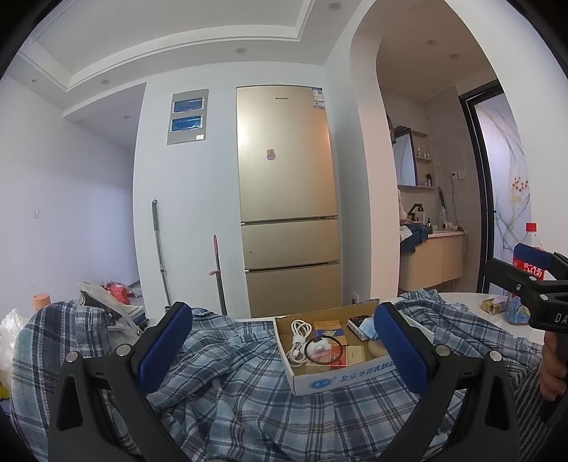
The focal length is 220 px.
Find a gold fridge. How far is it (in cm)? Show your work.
Pixel: (288, 206)
Edge pixels: (240, 203), (335, 195)
Span in the image = √((335 − 240)² + (203 − 195)²) = 95 px
True span ≈ 51.0 cm
Distance = focal length × true span ÷ span in the image = 220 × 51.0 ÷ 95 = 118.1 cm
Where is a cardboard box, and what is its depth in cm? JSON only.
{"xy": [302, 382], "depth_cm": 22.8}
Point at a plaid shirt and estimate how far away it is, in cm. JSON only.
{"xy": [225, 401], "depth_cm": 20.1}
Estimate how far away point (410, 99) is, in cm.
171.9
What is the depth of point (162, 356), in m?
0.07
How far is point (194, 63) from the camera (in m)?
1.36
